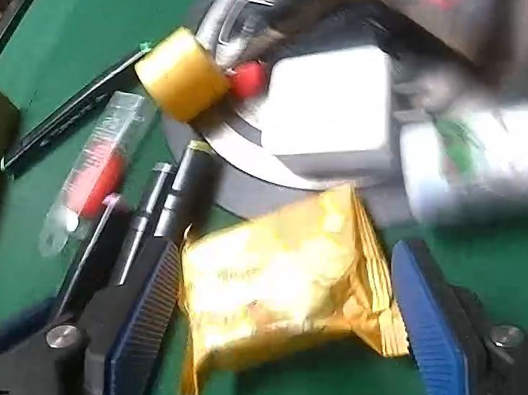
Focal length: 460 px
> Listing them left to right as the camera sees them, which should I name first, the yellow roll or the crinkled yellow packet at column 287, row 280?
the yellow roll
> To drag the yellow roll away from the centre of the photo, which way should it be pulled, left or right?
left
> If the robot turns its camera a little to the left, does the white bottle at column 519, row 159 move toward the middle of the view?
no
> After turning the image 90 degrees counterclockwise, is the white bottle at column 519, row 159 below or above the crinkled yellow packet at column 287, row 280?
above
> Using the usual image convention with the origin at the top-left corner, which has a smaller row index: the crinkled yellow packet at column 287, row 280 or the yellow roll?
the yellow roll
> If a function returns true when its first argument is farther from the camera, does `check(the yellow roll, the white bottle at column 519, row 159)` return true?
yes
